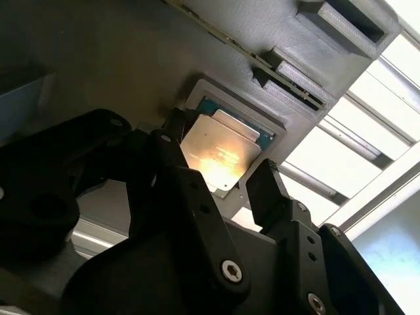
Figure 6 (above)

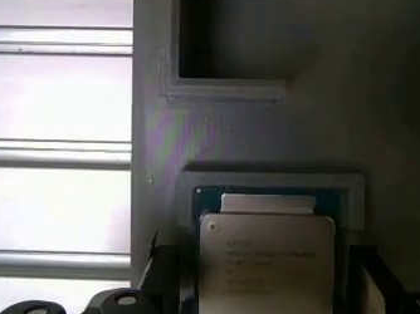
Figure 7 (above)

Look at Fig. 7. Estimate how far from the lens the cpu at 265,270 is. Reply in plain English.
15.9 cm or so.

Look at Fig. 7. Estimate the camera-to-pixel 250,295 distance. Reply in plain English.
Somewhere near 16.0 cm.

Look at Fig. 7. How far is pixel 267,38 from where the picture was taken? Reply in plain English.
Estimated at 16.0 cm.

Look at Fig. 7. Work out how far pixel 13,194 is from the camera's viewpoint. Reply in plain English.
Pixel 13,194 sits about 17.9 cm away.

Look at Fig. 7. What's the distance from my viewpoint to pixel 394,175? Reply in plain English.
Roughly 16.5 cm from the viewpoint.

